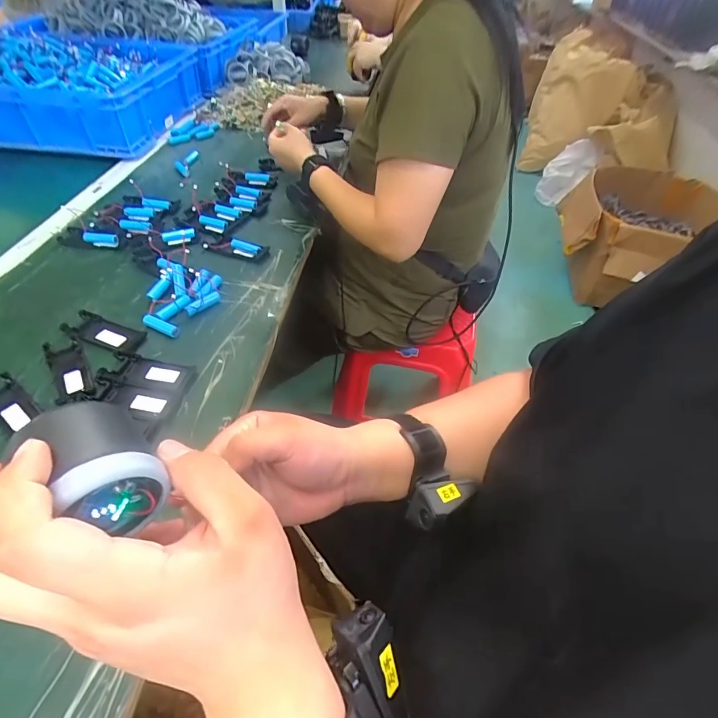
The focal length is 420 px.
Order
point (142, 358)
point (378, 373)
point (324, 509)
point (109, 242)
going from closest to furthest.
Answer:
1. point (324, 509)
2. point (142, 358)
3. point (109, 242)
4. point (378, 373)

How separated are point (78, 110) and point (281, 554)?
0.935m

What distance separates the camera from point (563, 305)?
5.815ft

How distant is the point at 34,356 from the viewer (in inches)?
19.45

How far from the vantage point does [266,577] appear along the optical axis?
0.652 ft

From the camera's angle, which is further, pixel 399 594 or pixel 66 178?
pixel 66 178

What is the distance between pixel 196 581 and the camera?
176 millimetres

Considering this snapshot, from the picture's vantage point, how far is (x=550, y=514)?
0.865ft

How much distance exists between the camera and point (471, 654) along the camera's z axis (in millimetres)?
285

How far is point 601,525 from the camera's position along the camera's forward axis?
9.00 inches

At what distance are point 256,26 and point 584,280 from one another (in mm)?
1483

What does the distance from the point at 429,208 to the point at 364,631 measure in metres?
0.554

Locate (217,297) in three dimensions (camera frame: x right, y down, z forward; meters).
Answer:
(-0.196, -0.085, 0.583)

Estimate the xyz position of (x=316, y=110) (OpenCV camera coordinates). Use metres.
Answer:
(-0.084, -0.484, 0.821)

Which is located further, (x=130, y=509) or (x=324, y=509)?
(x=324, y=509)

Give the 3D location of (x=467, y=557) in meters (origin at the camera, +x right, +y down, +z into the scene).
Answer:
(0.084, 0.154, 0.327)

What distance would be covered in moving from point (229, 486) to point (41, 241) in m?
0.674

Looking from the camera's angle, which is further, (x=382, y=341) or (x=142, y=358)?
(x=382, y=341)

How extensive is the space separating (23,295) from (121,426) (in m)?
0.512

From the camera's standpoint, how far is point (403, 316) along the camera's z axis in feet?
2.755

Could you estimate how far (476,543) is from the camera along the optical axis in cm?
32.3

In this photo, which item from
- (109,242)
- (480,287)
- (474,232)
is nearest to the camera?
(109,242)

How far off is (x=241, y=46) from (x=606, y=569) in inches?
56.17
